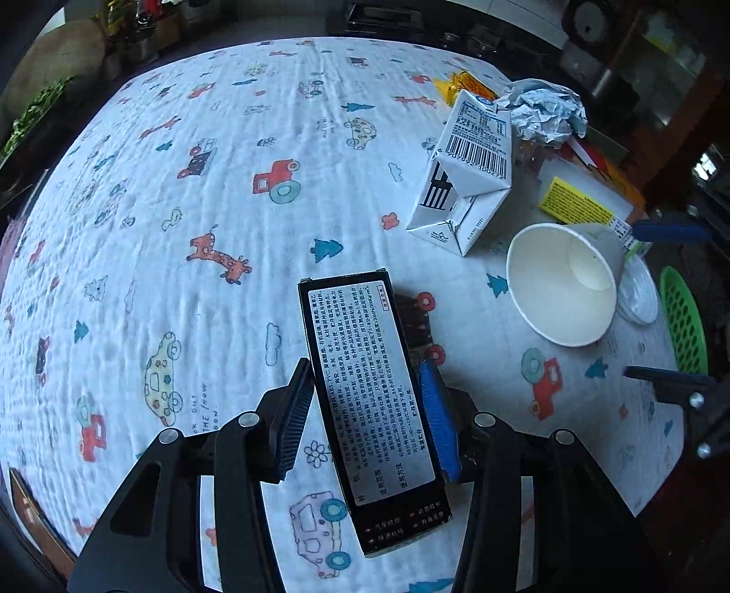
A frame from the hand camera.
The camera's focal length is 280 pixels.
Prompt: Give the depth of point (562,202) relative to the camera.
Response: 17.6 cm.

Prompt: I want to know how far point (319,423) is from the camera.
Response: 12.2 cm.

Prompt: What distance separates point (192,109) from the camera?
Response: 21.8 cm.

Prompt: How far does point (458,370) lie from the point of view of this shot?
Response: 14.1 cm.

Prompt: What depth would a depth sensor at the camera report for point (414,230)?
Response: 16.7 cm.

